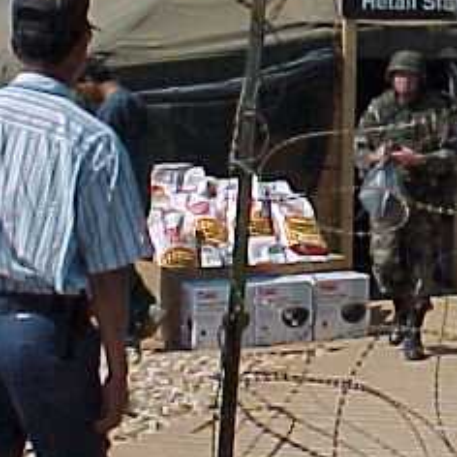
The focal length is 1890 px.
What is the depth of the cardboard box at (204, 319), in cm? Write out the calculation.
Opposite edges: (205, 279), (203, 350)
True size: about 37.2 cm
Size in pixels = sqrt((205 - 203)^2 + (350 - 279)^2) = 71 px
Depth = focal length * true size / size in pixels = 1890 * 37.2 / 71 = 990.3 cm
